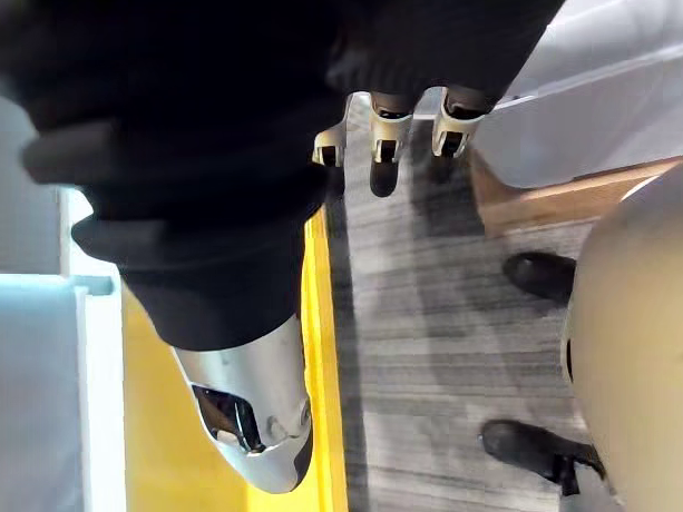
<question>How far off is the point at (299, 233) from whoever took this picture? Reply in plain English.</question>
<answer>Estimated at 0.068 meters.</answer>
<question>in the picture how much farther away the grey carpet floor located at (431, 324) is than the point at (217, 426)
Reply in plain English.</question>
<answer>0.539 meters farther.</answer>
<question>How far back from the lens is the point at (491, 483)? Reply in plain English.</question>
<answer>Maybe 0.548 meters.</answer>
<question>What depth would a depth sensor at the camera report for the point at (221, 365)? Reply in plain English.</question>
<answer>Looks like 0.070 meters.</answer>
